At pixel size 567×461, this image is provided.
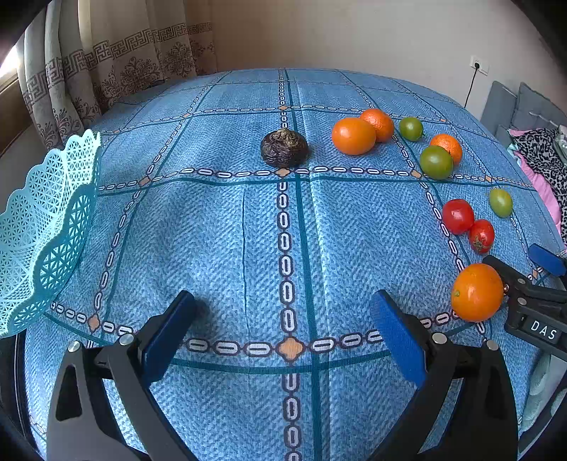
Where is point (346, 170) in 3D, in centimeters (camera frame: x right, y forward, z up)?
(5.3, 16.9, 5.1)

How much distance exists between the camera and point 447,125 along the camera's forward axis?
0.233 metres

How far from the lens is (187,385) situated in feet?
0.271

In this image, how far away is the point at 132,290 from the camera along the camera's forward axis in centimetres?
10.8

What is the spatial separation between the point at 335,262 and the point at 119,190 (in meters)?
0.193

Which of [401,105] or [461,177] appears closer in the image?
[461,177]

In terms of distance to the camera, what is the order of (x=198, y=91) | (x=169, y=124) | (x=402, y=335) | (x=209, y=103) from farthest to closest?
(x=198, y=91), (x=209, y=103), (x=169, y=124), (x=402, y=335)

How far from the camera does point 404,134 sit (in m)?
0.200

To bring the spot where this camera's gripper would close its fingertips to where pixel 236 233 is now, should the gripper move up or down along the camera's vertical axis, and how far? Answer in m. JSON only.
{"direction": "up", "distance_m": 0.035}

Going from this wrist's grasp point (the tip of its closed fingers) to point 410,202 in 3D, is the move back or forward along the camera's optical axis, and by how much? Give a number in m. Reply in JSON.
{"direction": "forward", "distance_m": 0.019}

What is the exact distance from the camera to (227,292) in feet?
0.373

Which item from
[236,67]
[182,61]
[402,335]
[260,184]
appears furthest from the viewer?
[236,67]

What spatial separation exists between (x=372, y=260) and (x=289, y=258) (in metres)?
0.051

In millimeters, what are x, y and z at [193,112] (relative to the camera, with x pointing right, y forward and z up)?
(-115, 239, 158)

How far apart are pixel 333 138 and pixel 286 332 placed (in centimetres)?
15.6

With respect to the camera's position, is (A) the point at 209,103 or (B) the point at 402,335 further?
(A) the point at 209,103

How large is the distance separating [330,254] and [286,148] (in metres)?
0.088

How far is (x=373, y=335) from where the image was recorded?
0.320 feet

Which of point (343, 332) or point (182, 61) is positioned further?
point (182, 61)

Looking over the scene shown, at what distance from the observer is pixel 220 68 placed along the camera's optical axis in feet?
2.766

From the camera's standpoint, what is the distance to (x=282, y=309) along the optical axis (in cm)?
10.8

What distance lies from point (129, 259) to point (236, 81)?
0.349 meters

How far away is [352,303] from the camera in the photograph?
0.109 m

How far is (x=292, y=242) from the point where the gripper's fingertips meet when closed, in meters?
0.030

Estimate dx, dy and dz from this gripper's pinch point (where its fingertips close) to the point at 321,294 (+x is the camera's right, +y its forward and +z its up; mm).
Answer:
(22, -18, 2)

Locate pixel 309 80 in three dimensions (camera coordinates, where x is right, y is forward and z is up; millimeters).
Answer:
(50, 320, 273)

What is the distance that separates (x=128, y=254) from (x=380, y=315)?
6.18 inches
